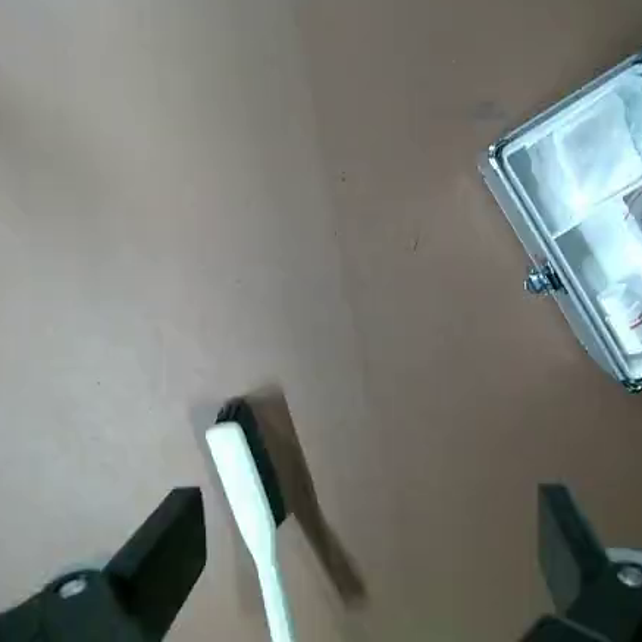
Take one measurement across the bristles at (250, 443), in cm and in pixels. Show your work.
Physical span: about 12.8 cm
Endpoints: (228, 405), (284, 501)
Apparent span = sqrt((284 - 228)^2 + (501 - 405)^2) = 111 px
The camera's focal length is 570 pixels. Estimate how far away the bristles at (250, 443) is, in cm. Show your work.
Distance from the camera = focal length * physical span / apparent span = 570 * 12.8 / 111 = 65.7 cm
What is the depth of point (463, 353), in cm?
61.5
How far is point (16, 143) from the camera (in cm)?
58.9
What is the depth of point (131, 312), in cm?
61.4
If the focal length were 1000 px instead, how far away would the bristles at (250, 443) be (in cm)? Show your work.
Distance from the camera = focal length * physical span / apparent span = 1000 * 12.8 / 111 = 115.3 cm
